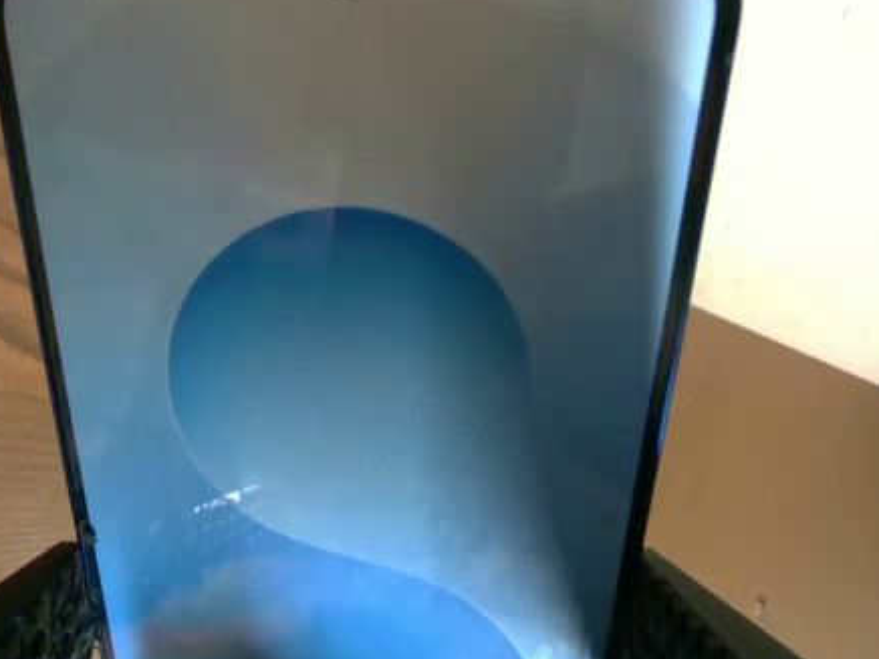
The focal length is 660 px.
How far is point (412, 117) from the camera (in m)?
0.071
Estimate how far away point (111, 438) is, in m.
0.085
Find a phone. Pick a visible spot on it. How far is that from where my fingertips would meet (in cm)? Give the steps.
Where the fingertips would meet: pixel (357, 583), depth ≈ 9.5 cm
Phone: pixel (361, 182), depth ≈ 7.4 cm
Forward = object depth − fingertip depth = 7.4 − 9.5 = -2.1 cm
Right of the fingertips ≈ 0.1 cm
Down from the fingertips ≈ -5.3 cm
Total distance = √(forward² + right² + down²) = √((-2.1)² + 0.1² + (-5.3)²) = 5.7 cm
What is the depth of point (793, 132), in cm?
46.4
